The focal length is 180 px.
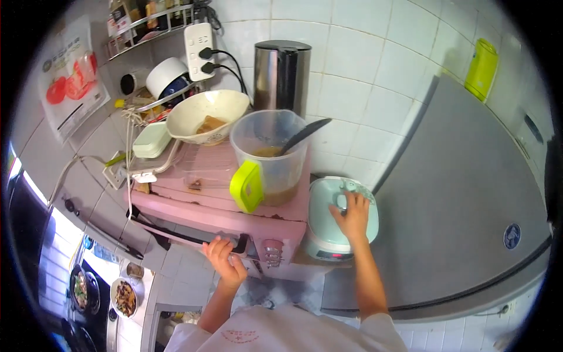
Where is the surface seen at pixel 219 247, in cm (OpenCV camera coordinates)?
(-13.2, 13.4, 33.2)

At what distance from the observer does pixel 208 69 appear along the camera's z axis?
1.258 ft

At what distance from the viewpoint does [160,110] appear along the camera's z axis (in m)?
0.41

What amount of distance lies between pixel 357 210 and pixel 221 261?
36.2cm

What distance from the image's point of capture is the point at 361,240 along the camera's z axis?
41.8cm

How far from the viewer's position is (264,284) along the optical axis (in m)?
1.21

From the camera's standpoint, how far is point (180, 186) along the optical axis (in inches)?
15.30

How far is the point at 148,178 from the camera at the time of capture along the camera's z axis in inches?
12.39

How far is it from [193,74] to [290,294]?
4.724 feet

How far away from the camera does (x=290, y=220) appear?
0.36 metres

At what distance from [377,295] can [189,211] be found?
1.625ft

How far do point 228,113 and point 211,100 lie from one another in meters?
0.06

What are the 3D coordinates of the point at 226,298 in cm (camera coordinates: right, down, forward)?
(-13.7, 27.5, 34.4)

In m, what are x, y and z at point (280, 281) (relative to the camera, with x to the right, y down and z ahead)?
(-0.031, 0.772, 1.234)

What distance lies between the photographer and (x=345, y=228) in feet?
1.45

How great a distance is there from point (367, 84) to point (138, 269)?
1113mm

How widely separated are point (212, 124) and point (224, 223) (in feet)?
0.78

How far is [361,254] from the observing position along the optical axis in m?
0.40
